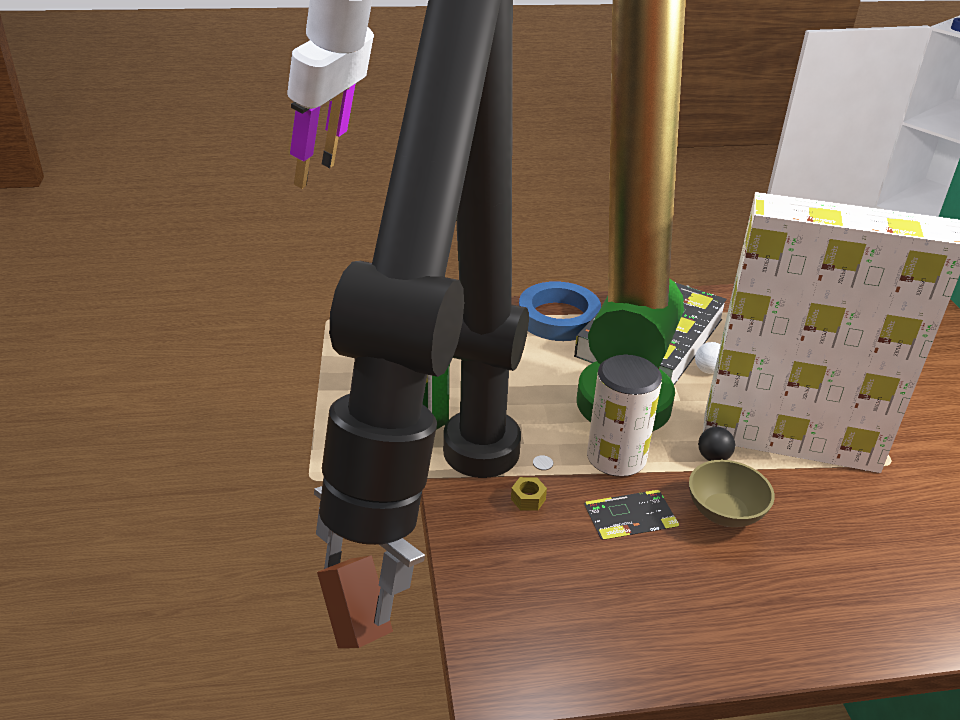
Out of the coin at (542,462) and the block at (353,601), which one is the farther away? the coin
Estimate the camera's range to the can at (623,414). 0.945 m
Tell me how far into the scene the point at (378,618) sits, measured from the camera. 0.667 m
camera to the point at (741,415) distance pls 1.020 m
What distance is there between the card at (630,514) and the point at (602,398)? 0.124 m
